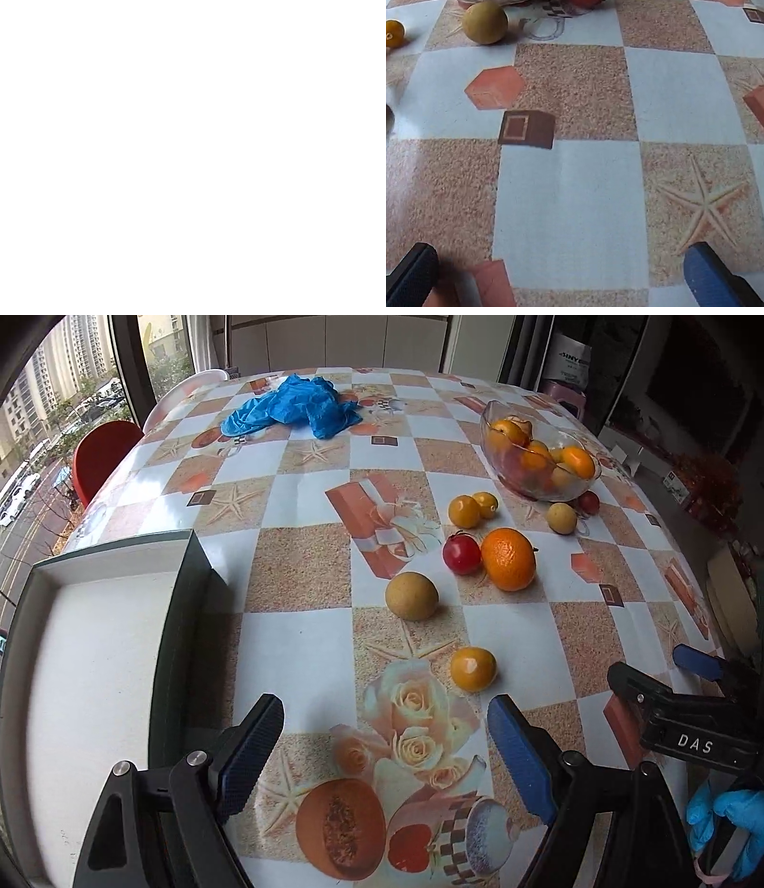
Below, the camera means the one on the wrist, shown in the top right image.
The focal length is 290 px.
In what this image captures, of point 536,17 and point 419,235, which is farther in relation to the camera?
point 536,17

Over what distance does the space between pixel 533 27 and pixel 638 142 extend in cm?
9.9

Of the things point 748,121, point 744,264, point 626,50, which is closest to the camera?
point 744,264

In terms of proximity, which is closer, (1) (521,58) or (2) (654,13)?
(1) (521,58)

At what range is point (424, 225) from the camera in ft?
0.366

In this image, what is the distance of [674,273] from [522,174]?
0.077 meters

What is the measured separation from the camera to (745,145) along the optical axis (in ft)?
0.437

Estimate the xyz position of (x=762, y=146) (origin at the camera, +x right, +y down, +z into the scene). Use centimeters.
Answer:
(10.0, -0.5, 13.3)

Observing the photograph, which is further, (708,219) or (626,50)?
(626,50)

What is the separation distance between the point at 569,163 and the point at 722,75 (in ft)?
0.353

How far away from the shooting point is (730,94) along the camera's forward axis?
14.8 cm

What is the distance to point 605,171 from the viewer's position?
12.7 centimetres

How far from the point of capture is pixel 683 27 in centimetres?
17.5

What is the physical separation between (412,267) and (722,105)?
16.4cm

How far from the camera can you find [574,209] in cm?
11.9

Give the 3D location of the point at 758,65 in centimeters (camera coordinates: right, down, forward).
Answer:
(12.2, -5.9, 15.9)

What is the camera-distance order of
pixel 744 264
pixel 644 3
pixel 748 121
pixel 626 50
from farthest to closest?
pixel 644 3
pixel 626 50
pixel 748 121
pixel 744 264

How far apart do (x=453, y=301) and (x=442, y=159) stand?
65 millimetres

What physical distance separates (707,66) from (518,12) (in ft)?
0.416

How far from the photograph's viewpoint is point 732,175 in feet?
0.413

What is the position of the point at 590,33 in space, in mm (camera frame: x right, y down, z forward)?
(10, -74, 169)

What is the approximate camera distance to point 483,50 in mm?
160

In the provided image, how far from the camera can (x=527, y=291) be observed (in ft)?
0.337
